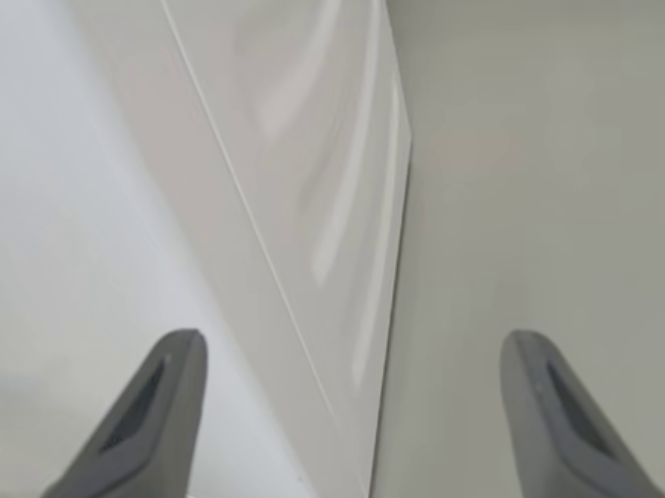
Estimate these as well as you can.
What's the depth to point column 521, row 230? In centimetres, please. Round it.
~59 centimetres

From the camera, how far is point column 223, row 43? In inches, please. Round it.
~11 inches

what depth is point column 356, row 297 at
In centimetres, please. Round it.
~44 centimetres

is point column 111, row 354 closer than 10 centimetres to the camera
no

